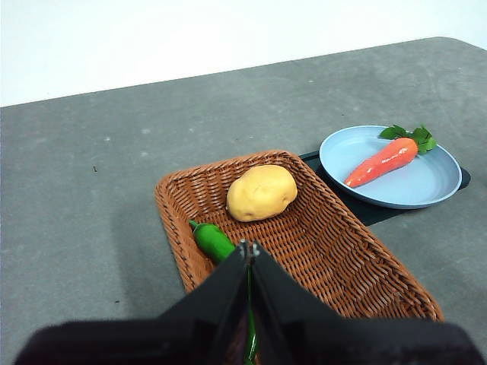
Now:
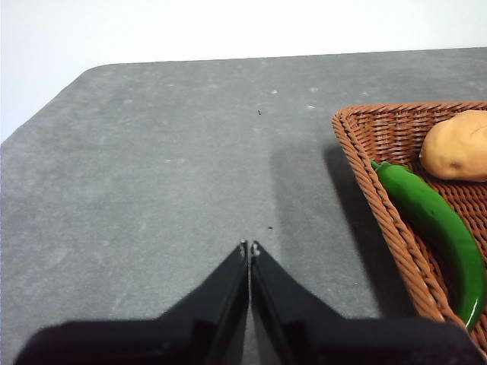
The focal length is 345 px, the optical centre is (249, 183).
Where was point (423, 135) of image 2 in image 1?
[230, 184]
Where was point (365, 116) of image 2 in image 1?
[183, 180]
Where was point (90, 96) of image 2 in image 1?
out of view
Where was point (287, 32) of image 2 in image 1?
[110, 67]
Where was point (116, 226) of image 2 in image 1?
out of view
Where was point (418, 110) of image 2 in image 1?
[222, 168]
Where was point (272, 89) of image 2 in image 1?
[105, 135]
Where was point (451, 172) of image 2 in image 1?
[248, 218]
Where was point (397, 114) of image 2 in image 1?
[207, 173]
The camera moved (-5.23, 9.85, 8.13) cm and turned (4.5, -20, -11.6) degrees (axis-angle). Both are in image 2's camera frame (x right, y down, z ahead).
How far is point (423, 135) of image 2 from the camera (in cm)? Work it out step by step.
Match in image 1: (230, 184)
Lens distortion: small
With the camera's turn undone = (230, 184) rotated by (-4.5, 20, 11.6) degrees = (350, 221)
Disparity in y = 221 - 135 = 86 px
Pixels from centre = 221 - 183 = 38 px
Depth = (focal length × move down - pixels from centre × move ahead) / disparity = (345 × 9.85 - 38 × 8.13) / 86 = (3398.25 - 308.94) / 86 = 3089.31 / 86 = 35.9 cm
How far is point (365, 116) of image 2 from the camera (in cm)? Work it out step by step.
Match in image 1: (183, 180)
Lens distortion: small
With the camera's turn undone = (183, 180) rotated by (-4.5, 20, 11.6) degrees = (303, 206)
Disparity in y = 206 - 116 = 90 px
Pixels from centre = 206 - 183 = 23 px
Depth = (focal length × move down - pixels from centre × move ahead) / disparity = (345 × 9.85 - 23 × 8.13) / 90 = (3398.25 - 186.99) / 90 = 3211.26 / 90 = 35.7 cm
